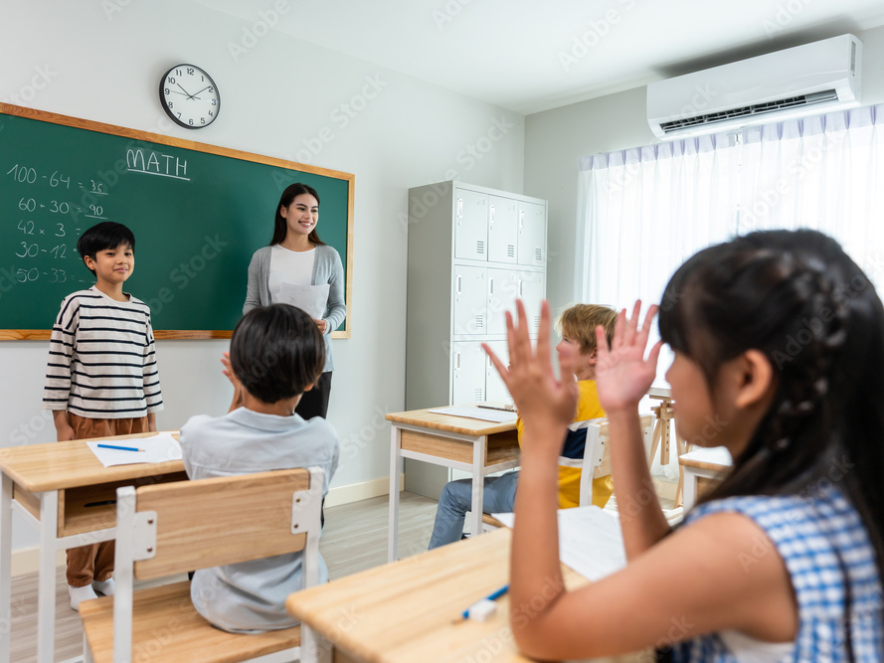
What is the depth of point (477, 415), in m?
2.746
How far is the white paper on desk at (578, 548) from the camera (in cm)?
106.8
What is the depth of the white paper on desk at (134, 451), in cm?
183.7
